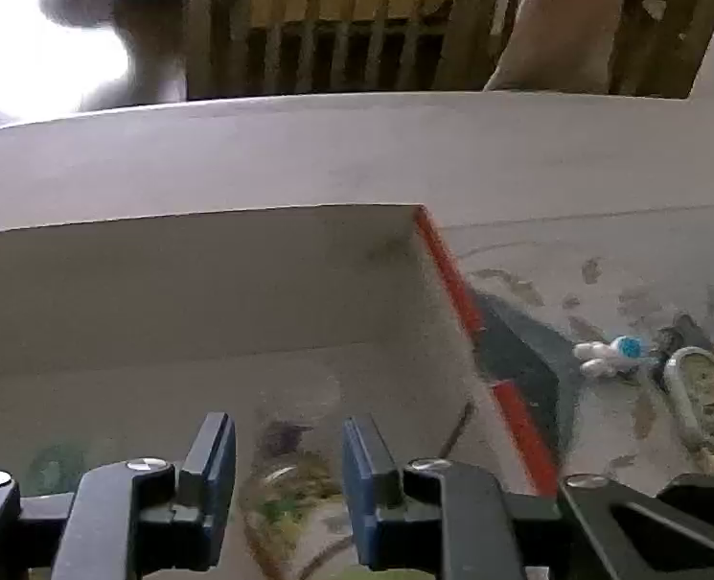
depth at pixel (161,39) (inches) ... 86.8
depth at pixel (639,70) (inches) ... 48.7
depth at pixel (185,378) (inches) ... 15.7
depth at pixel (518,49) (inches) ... 45.1
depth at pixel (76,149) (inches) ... 21.1
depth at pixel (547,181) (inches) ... 23.3
